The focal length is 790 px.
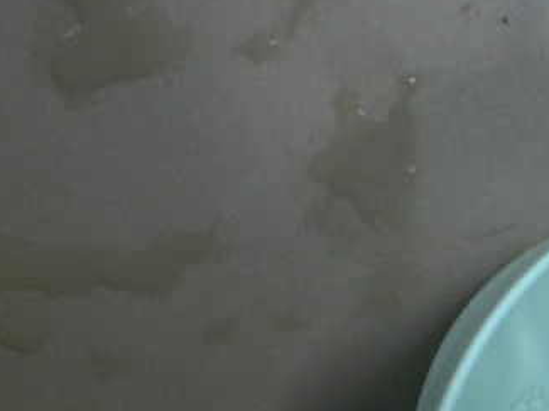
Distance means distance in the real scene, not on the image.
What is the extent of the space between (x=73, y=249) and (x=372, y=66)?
0.224 ft

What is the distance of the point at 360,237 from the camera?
0.160m

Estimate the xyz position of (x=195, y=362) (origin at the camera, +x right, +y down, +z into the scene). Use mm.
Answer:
(-15, 30, 158)

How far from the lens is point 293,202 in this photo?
0.159 metres

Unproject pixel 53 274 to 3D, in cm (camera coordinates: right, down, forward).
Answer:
(-4.1, 1.3, 15.6)

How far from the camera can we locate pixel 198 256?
0.158m

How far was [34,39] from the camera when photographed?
0.155m

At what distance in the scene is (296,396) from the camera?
16.0 cm

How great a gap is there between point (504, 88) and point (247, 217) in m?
0.060

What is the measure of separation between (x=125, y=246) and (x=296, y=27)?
0.178ft

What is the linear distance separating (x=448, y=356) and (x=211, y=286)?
47 mm

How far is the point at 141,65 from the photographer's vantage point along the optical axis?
0.512 feet

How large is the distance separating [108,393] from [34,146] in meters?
0.049

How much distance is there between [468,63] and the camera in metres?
0.161

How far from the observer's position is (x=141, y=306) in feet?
0.516

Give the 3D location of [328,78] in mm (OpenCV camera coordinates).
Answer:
(11, -26, 159)

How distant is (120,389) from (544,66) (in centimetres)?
10.8

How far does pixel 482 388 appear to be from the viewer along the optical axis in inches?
5.97
